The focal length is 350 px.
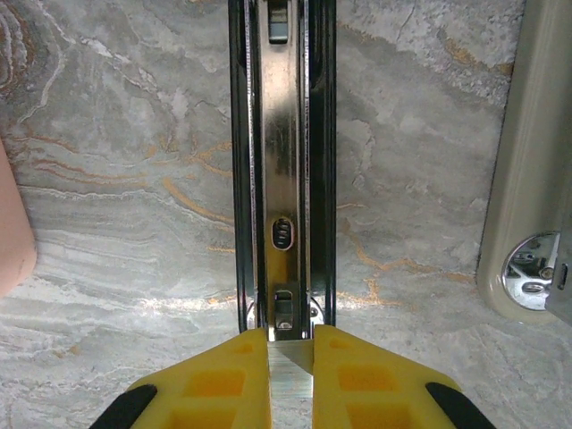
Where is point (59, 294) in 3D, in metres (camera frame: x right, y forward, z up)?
(-0.093, 0.141, -0.033)

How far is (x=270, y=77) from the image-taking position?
8.7 cm

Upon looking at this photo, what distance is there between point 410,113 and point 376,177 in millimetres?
23

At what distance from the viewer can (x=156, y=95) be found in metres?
0.12

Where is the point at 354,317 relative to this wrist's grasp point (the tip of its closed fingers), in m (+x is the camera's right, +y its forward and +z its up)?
(0.025, 0.042, -0.004)

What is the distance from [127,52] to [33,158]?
0.176 feet

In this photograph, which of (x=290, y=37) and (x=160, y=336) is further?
(x=160, y=336)

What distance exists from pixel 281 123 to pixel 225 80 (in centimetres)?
4.0

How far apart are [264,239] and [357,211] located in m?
0.04

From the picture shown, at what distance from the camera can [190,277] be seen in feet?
0.45

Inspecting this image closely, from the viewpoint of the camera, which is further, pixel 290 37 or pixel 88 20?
pixel 88 20

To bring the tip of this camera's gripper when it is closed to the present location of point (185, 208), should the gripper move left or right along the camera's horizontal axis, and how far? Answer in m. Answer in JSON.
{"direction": "left", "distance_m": 0.039}

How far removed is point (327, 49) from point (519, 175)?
0.07 meters

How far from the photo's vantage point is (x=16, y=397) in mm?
156

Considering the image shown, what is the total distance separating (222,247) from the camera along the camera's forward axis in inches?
5.18

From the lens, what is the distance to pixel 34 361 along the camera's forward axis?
15.1 centimetres

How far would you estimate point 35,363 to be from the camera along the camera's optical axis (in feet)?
0.49

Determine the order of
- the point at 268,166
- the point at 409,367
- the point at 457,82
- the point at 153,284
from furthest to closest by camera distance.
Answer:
the point at 153,284
the point at 457,82
the point at 268,166
the point at 409,367

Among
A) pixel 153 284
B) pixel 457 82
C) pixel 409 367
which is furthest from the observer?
pixel 153 284

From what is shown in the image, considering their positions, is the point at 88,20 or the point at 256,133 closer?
the point at 256,133

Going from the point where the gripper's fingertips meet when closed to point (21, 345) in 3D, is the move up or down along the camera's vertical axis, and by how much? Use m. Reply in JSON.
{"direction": "down", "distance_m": 0.021}

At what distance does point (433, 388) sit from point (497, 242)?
0.07 m

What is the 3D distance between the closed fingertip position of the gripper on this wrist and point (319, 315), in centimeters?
1.8

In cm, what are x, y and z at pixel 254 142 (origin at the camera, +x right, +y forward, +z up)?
(-0.9, 9.1, 1.9)

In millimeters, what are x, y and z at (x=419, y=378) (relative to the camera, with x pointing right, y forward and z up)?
(25, 65, -31)

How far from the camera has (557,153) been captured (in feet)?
0.34

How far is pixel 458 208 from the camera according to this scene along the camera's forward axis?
4.79 inches
